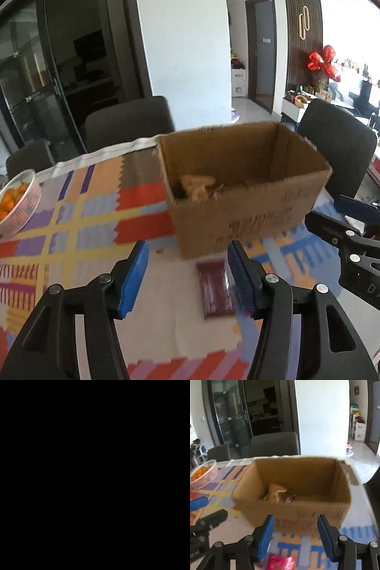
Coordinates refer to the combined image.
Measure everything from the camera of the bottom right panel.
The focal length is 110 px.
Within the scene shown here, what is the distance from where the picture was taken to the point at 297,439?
2.375 ft

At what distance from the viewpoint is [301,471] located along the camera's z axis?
30.4cm

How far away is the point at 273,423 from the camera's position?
319.1cm

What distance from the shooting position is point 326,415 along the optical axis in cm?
106.6

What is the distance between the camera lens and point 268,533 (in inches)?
3.37

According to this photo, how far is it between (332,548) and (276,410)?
3843 millimetres

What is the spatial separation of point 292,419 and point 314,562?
1.376m

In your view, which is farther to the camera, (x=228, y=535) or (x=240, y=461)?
(x=240, y=461)

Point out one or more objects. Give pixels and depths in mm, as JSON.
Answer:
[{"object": "small pink snack pack", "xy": [281, 563], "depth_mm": 181}]

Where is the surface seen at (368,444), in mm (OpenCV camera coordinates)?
(2486, -1028, 2541)

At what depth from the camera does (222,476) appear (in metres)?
0.599

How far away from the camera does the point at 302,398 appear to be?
101.7 centimetres

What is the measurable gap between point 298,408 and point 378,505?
122.9 centimetres

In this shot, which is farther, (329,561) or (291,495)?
(291,495)

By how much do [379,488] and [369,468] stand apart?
1.528m

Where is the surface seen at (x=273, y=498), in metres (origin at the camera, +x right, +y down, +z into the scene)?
(-0.035, 0.070, 0.319)

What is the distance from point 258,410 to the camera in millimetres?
3327

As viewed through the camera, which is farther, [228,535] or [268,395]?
[268,395]
